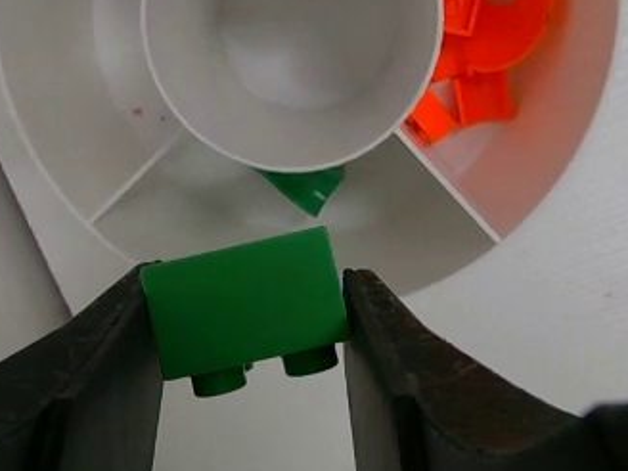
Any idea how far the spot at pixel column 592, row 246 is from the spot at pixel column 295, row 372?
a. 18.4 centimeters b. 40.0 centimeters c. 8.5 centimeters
a
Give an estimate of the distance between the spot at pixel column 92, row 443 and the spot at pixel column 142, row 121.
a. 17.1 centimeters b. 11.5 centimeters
a
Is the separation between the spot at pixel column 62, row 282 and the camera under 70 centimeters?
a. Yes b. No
a
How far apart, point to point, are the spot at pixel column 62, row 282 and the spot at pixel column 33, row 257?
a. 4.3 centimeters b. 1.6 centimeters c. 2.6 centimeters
b
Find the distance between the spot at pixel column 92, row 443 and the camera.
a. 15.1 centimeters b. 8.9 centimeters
b
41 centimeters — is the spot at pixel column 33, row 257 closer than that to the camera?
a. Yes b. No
a
